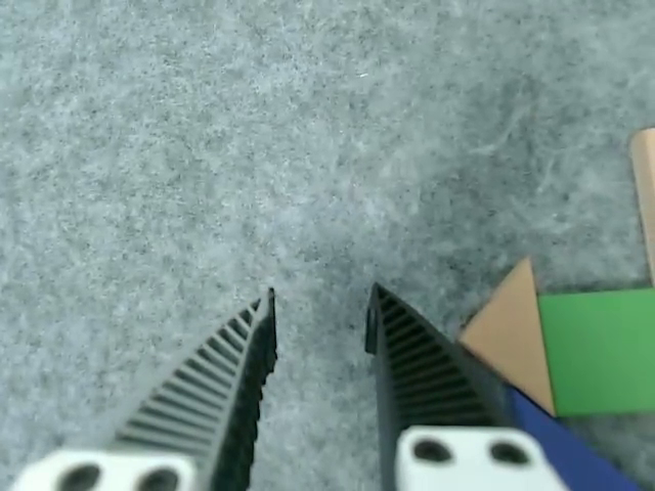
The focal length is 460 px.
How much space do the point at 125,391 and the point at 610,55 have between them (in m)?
0.209

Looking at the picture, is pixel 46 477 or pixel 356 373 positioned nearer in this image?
pixel 46 477

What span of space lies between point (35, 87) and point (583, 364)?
0.227 meters

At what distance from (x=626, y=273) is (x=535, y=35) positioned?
0.091m

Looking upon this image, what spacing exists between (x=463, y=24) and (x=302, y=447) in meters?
0.162

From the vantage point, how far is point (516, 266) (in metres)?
0.155

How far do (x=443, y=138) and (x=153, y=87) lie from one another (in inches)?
4.54

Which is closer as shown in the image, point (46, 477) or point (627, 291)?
point (46, 477)

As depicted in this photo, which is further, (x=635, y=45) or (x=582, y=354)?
(x=635, y=45)

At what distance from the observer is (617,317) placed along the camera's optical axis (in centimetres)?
13.9

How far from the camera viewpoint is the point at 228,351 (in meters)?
0.102

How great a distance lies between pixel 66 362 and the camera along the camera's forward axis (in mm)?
166

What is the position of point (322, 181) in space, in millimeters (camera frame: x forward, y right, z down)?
(168, -1, -24)

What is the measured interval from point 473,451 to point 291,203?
0.363 feet

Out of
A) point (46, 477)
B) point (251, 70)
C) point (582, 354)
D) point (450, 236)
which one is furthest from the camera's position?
point (251, 70)

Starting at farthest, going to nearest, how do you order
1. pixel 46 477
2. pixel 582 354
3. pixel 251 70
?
pixel 251 70 > pixel 582 354 > pixel 46 477

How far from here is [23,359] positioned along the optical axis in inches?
6.63

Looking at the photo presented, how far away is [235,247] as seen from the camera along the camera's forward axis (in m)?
0.167

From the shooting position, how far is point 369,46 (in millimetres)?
177

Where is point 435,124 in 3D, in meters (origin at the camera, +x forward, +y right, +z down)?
(0.168, 0.040, -0.045)

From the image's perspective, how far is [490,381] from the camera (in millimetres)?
148

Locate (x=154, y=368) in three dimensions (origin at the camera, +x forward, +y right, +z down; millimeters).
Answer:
(162, -60, 42)

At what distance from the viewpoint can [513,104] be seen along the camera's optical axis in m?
0.166
